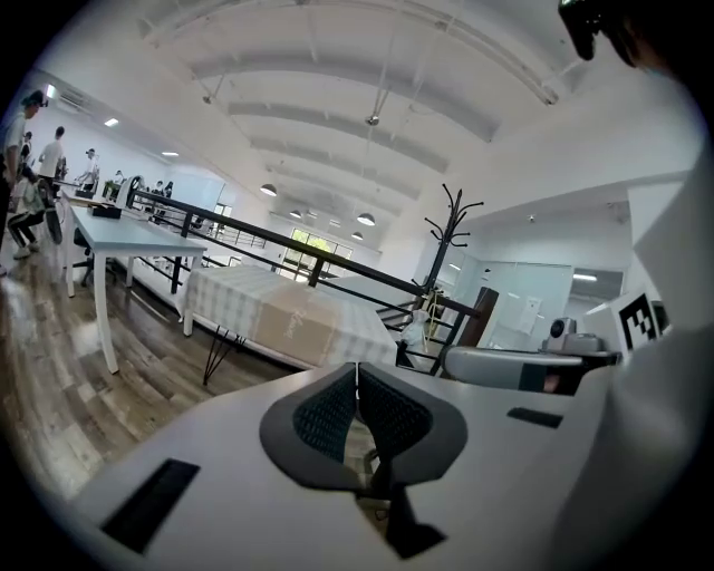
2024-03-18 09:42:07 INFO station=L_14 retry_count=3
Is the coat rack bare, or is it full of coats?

Its upper arms are bare, with no coats hanging on them.

Could you estimate how far the tablecloth @ <285, 318> is from the camera? [m]

0.64 m.

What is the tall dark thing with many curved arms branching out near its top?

It is a coat rack.

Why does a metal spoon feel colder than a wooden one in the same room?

Metal conducts heat away from your hand faster than wood does.

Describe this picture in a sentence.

A fisheye view from a gripper shows a bright room with a high white ceiling, tables, a dark railing, a coat rack and several people standing off to the left.

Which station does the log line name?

L_14

Need to know the nearer one: the point at <291, 243> or the point at <312, 340>.

The point at <312, 340>.

